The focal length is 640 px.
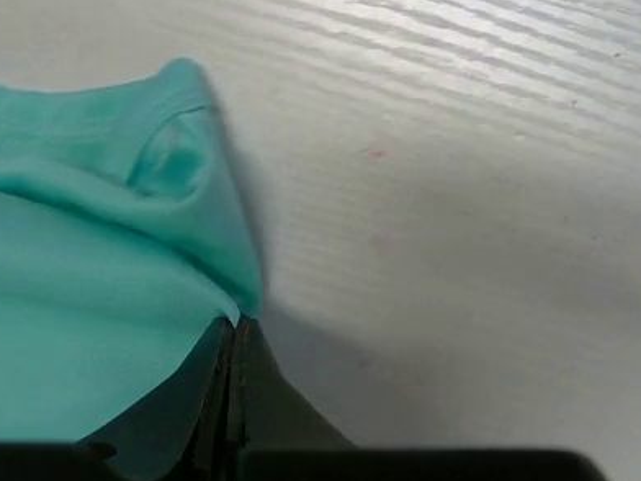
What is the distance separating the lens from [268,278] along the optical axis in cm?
16.6

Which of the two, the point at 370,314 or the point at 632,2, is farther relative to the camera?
the point at 370,314

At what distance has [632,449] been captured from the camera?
15.5 centimetres

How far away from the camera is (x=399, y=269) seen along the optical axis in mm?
159

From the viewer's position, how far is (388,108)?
0.154 meters

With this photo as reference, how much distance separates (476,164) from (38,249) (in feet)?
0.372

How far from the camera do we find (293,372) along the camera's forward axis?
0.168 m

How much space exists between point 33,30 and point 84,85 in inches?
0.83

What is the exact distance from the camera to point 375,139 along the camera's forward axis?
0.155 meters

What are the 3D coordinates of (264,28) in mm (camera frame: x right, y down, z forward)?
(-14, -51, 156)

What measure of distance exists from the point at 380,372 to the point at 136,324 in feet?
0.217

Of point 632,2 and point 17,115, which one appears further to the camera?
point 17,115

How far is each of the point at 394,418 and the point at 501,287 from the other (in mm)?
43

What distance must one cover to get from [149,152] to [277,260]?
43 millimetres

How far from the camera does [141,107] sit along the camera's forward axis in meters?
0.163

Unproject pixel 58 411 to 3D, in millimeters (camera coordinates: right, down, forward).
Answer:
(-79, 52, 185)

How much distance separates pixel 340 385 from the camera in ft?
0.546

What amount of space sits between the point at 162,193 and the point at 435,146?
0.224 feet

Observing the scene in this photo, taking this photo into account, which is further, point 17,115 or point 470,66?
point 17,115

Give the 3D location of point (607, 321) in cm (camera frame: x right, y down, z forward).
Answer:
(6.5, 1.9, 15.1)

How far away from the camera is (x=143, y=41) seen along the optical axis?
162 mm
